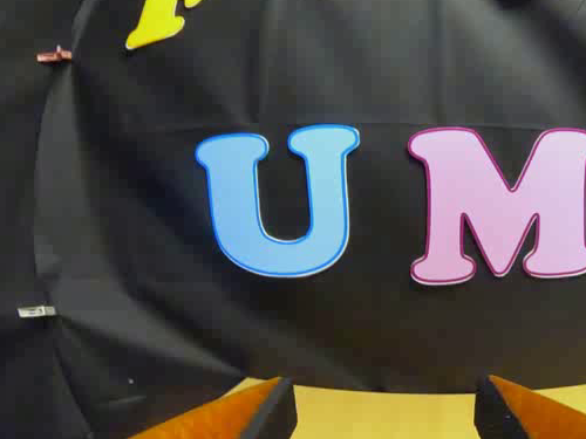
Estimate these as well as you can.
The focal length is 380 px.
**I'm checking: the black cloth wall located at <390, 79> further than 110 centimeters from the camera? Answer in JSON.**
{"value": false}

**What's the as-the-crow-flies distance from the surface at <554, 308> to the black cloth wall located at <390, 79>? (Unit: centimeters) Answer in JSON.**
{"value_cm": 59.9}

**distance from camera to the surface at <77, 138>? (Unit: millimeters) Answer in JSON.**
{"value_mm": 831}

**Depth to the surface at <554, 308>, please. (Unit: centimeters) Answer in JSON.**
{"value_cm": 58.0}

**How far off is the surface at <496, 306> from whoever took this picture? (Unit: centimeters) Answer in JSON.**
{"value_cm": 62.2}

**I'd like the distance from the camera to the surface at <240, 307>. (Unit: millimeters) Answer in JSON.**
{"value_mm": 797}

